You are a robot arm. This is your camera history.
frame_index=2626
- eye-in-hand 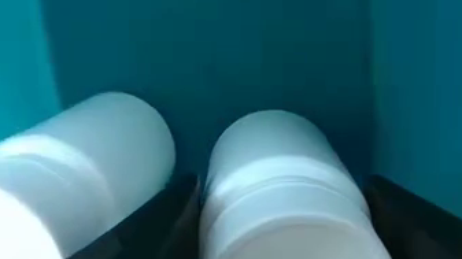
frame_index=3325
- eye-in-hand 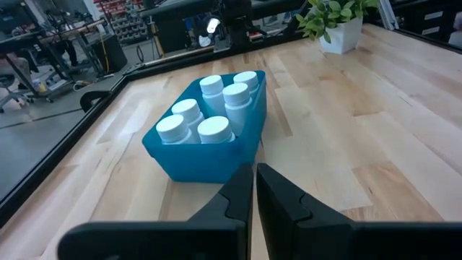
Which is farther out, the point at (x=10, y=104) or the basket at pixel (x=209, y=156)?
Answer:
point at (x=10, y=104)
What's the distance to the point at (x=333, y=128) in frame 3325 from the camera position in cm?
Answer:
33.2
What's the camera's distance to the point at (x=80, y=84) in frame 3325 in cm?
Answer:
337.8
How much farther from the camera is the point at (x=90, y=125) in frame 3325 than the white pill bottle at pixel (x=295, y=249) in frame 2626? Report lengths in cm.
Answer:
46.1
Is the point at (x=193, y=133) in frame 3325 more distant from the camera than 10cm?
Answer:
Yep.
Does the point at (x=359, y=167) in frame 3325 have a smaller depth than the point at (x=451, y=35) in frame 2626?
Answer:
Nope.
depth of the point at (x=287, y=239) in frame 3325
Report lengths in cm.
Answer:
6.4
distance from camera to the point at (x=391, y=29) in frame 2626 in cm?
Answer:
13.0
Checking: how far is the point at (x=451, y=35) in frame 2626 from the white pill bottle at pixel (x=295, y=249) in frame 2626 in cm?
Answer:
8.9
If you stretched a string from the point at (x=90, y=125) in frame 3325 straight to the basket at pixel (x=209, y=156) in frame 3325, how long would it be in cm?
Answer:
41.5
